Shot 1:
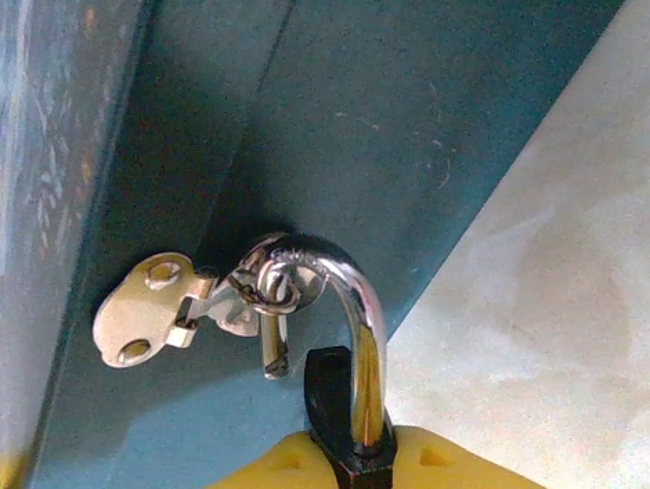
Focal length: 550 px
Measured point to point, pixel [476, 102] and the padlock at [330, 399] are 54 mm apart.
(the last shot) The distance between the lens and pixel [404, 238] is 103 mm.
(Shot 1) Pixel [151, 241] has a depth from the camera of 69 mm.
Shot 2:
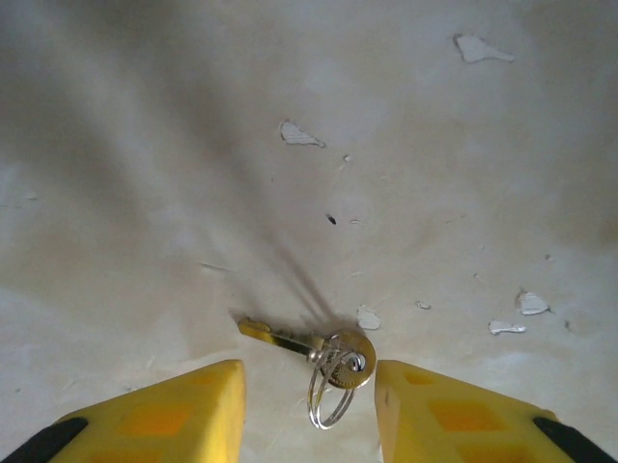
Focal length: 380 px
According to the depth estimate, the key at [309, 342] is 108 mm from the camera.
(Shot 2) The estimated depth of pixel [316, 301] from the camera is 107 mm.
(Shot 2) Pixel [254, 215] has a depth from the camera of 103 mm.
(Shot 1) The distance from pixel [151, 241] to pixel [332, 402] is 39 mm.
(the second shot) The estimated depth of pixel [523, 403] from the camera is 69 mm.
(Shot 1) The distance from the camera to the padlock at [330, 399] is 88 mm.
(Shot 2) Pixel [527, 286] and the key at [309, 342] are 64 mm apart.
